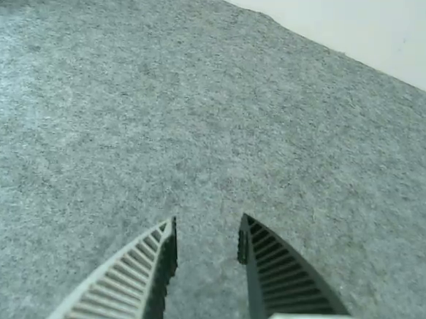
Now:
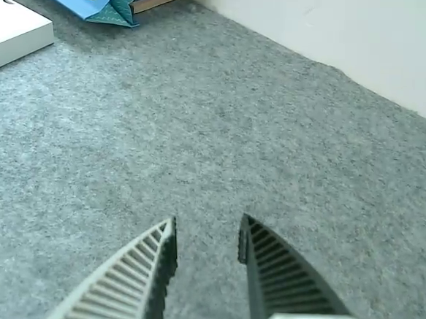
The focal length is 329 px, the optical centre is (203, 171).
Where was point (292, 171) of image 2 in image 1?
[223, 124]
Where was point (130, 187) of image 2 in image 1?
[46, 159]
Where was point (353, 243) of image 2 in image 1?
[286, 188]
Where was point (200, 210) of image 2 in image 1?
[127, 174]
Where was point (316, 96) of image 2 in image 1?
[244, 45]
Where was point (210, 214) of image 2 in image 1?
[137, 177]
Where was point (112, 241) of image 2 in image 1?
[31, 219]
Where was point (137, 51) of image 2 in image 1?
[45, 8]
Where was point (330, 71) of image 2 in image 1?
[258, 17]
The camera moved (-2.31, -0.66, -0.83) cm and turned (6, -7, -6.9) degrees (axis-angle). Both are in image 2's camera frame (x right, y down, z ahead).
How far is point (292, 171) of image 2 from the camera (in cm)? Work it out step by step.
Same point in image 1: (223, 124)
Lens distortion: small
Corrected for the turn = (223, 124) rotated by (-6, 7, 6.9) degrees = (267, 163)
Shift in x = 267 - 292 = -25 px
Pixels from centre = 267 - 203 = 64 px
Depth = (focal length * move right - pixels from centre * move ahead) / shift = (329 * (-2.31) - 64 * (-0.83)) / (-25) = (-759.99 - (-53.12)) / (-25) = -706.87 / (-25) = 28.3 cm
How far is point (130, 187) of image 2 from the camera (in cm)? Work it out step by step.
Same point in image 1: (46, 159)
Lens distortion: small
Corrected for the turn = (46, 159) rotated by (-6, 7, 6.9) degrees = (93, 178)
Shift in x = 93 - 130 = -37 px
Pixels from centre = 93 - 203 = -110 px
Depth = (focal length * move right - pixels from centre * move ahead) / shift = (329 * (-2.31) - (-110) * (-0.83)) / (-37) = (-759.99 - 91.3) / (-37) = -851.29 / (-37) = 23.0 cm
